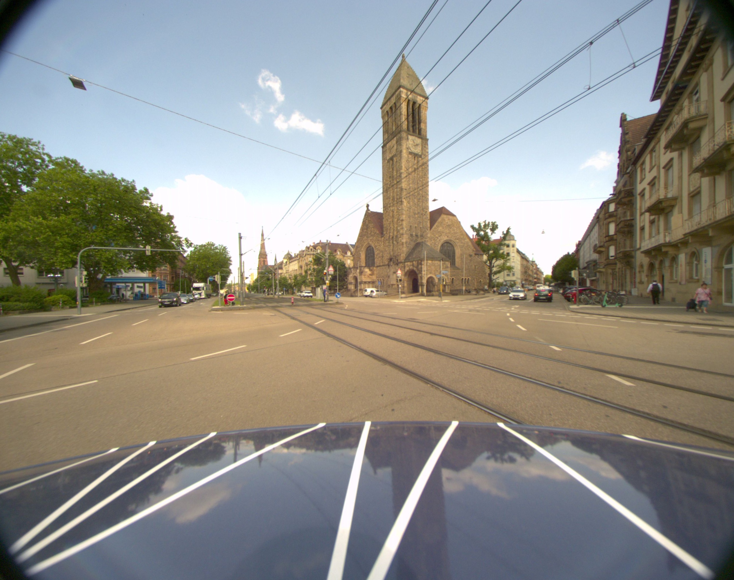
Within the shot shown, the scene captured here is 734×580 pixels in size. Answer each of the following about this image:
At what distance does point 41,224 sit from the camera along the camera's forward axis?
3082 cm

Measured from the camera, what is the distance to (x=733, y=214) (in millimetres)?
11446

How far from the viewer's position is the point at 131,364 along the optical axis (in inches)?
244

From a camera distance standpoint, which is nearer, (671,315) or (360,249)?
(671,315)

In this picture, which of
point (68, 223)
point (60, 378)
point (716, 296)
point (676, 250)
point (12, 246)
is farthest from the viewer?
point (68, 223)

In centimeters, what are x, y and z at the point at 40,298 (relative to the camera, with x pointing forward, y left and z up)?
(2295, 2918, -49)

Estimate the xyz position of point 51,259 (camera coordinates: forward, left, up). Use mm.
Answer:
(30591, 37625, 3972)

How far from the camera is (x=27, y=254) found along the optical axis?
32.7 m

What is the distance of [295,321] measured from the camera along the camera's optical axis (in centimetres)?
1340

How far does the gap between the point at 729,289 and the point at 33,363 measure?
2988 cm

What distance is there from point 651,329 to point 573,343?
707 centimetres

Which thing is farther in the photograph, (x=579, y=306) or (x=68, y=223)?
(x=68, y=223)

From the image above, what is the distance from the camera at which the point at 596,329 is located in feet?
37.8

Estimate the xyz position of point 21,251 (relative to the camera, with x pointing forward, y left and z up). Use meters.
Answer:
(28.82, 38.79, 4.64)

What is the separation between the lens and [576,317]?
16.3 m

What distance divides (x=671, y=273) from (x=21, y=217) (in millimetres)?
67728

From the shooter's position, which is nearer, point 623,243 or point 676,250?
point 676,250

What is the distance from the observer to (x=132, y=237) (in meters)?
38.0

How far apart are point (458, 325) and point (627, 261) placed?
32301mm

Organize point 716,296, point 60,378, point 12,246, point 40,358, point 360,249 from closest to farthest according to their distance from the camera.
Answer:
point 60,378, point 40,358, point 716,296, point 12,246, point 360,249

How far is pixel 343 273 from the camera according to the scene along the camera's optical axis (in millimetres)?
71822

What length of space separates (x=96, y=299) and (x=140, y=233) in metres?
11.4

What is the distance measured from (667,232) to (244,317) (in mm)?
34088
